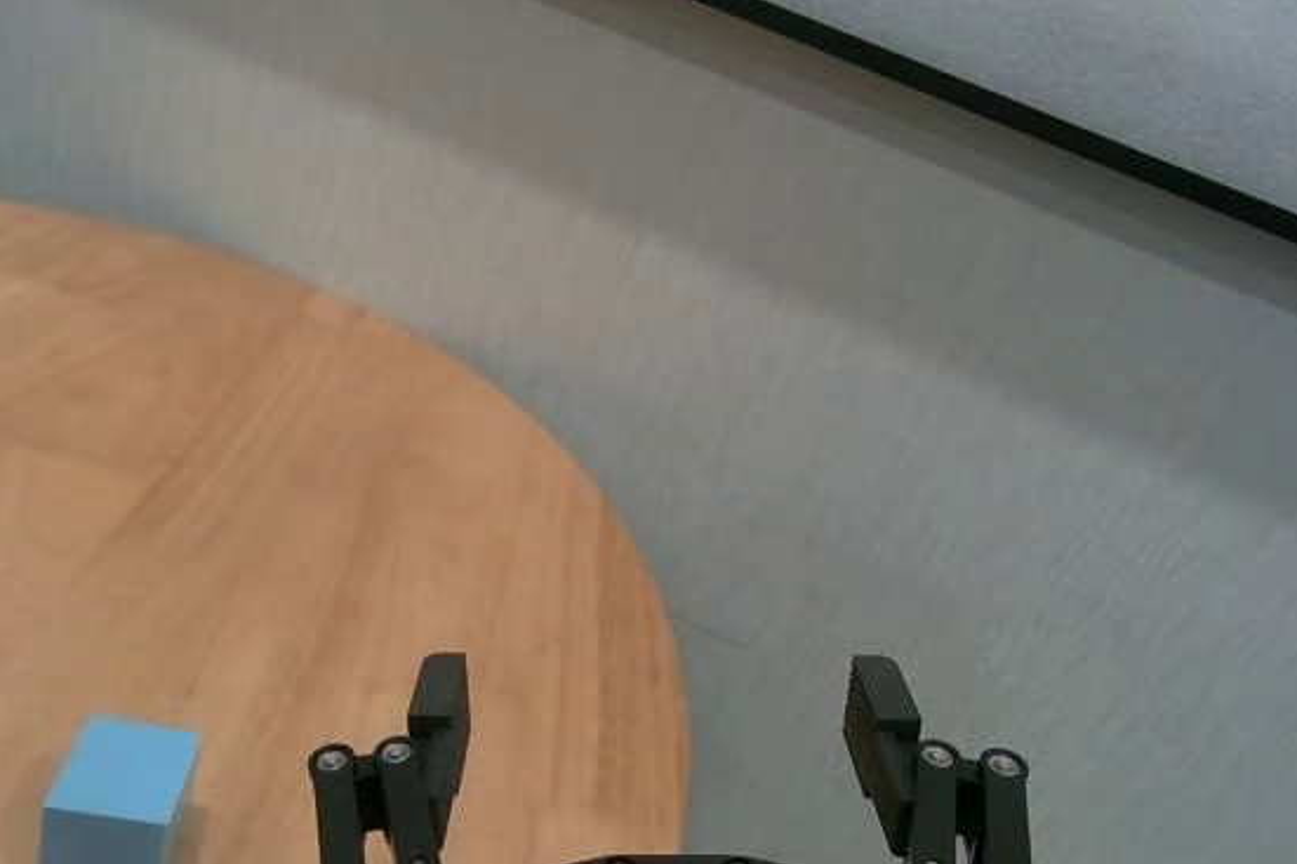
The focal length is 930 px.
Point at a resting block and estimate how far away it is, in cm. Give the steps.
Location: (114, 806)
Edge pixels: (50, 789), (177, 821)
Size in pixels = √((177 - 50)² + (821 - 789)²) = 131 px
Actual size ≈ 3.2 cm
Distance from the camera = focal length · actual size / size in pixels = 930 · 3.2 / 131 = 22.7 cm
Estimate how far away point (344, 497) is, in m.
0.42
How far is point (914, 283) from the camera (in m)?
0.50
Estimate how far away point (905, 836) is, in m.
0.14
